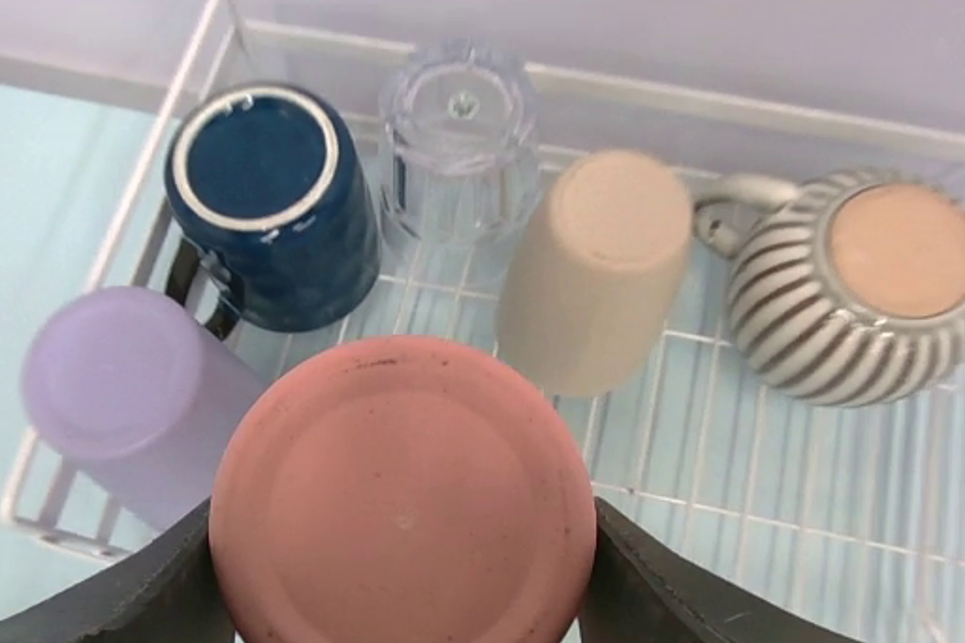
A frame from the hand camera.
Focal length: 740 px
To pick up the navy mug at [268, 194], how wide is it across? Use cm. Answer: 8.8 centimetres
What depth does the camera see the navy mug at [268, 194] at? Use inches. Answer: 11.9 inches
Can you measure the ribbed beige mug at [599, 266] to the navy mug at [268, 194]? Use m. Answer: 0.137 metres
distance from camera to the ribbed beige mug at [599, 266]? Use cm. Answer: 26.4 centimetres
